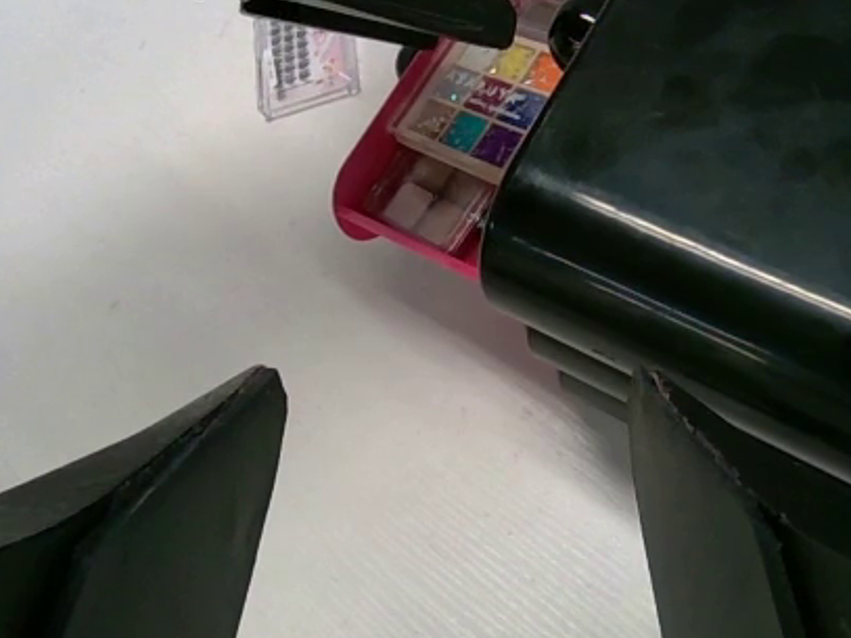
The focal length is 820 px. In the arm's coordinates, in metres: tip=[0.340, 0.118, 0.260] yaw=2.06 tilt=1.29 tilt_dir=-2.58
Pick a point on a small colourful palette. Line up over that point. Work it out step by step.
Small colourful palette: pixel (481, 101)
Going straight down, the gripper lands at: (622, 537)
Offset right in the image ≈ -0.038 m
Offset up in the image ≈ 0.172 m
Image right, in the arm's axes = (cos(yaw), sin(yaw)) = (cos(2.06), sin(2.06)) = (-0.470, 0.883)
Image up, in the arm's axes = (-sin(yaw), cos(yaw)) = (-0.883, -0.470)
Move = offset right * image right + offset up * image up = -0.038 * (-0.470, 0.883) + 0.172 * (-0.883, -0.470) = (-0.134, -0.114) m
New position = tip + move = (0.340, 0.118) + (-0.134, -0.114) = (0.206, 0.004) m
Length of the move = sqrt((-0.134)^2 + (-0.114)^2) = 0.176 m
Already lined up (within 0.02 m)? 0.176 >= 0.02, so no
